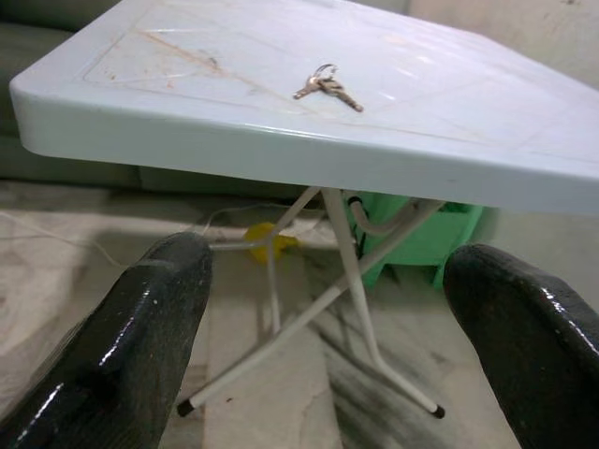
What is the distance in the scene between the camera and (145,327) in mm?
62

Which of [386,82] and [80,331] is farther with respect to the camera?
[386,82]

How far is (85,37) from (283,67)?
174 mm

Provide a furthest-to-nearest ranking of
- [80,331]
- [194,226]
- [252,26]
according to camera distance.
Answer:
1. [194,226]
2. [252,26]
3. [80,331]

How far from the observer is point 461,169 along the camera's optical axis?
0.299 metres

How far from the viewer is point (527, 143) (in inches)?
14.13

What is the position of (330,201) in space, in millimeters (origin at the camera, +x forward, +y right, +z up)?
(562, 42, 30)

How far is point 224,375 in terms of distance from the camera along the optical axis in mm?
834

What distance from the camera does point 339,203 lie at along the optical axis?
566 mm

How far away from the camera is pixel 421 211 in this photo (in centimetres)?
62.1

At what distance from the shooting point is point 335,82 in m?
0.354

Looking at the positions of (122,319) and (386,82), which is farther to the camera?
(386,82)

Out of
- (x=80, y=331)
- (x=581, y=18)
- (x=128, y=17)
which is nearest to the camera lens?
(x=80, y=331)

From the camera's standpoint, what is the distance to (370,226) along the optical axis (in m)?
0.719

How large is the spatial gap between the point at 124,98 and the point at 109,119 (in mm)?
21

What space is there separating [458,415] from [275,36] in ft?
3.064

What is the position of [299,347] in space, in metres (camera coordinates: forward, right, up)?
(0.973, -0.007, -0.323)

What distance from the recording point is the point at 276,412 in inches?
33.22

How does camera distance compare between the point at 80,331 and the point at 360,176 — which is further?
the point at 360,176

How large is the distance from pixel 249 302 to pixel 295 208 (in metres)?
0.290

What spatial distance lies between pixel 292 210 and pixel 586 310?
0.969 meters

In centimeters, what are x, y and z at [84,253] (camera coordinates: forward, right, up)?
(105.0, -60.9, -8.9)

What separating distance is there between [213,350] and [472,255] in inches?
36.08
